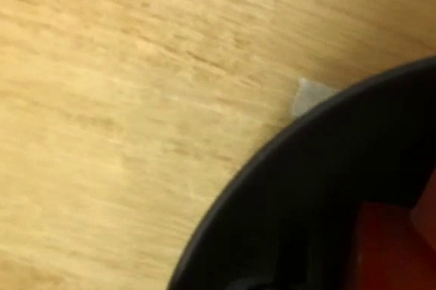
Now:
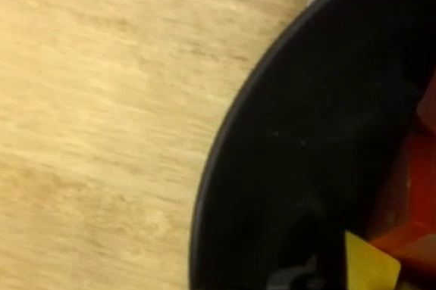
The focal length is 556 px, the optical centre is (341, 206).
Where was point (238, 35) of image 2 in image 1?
[222, 136]
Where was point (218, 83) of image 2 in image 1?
[200, 182]
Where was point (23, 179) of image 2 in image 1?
[0, 272]
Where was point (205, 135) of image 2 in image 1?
[185, 232]
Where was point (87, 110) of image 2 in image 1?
[69, 205]
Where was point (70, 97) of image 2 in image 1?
[53, 192]
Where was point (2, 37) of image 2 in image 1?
out of view
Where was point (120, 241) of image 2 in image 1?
out of view
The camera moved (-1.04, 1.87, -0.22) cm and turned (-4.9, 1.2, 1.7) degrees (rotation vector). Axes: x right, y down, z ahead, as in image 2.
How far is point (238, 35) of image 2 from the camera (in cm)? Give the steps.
Match in image 1: (222, 136)
Lens distortion: small
Corrected for the turn = (222, 136) rotated by (4.9, -1.2, -1.7) degrees = (205, 90)
Shift in y = 90 - 35 = 55 px
Pixels from centre = 90 - 206 = -116 px
Depth = (focal length · move down - pixels from centre · move ahead) / shift = (556 · 1.87 - (-116) · (-0.22)) / 55 = (1039.72 - 25.52) / 55 = 1014.2 / 55 = 18.4 cm
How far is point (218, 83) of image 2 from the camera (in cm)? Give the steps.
Match in image 1: (200, 182)
Lens distortion: small
Corrected for the turn = (200, 182) rotated by (4.9, -1.2, -1.7) degrees = (185, 138)
Shift in y = 138 - 83 = 55 px
Pixels from centre = 138 - 206 = -68 px
Depth = (focal length · move down - pixels from centre · move ahead) / shift = (556 · 1.87 - (-68) · (-0.22)) / 55 = (1039.72 - 14.96) / 55 = 1024.76 / 55 = 18.6 cm
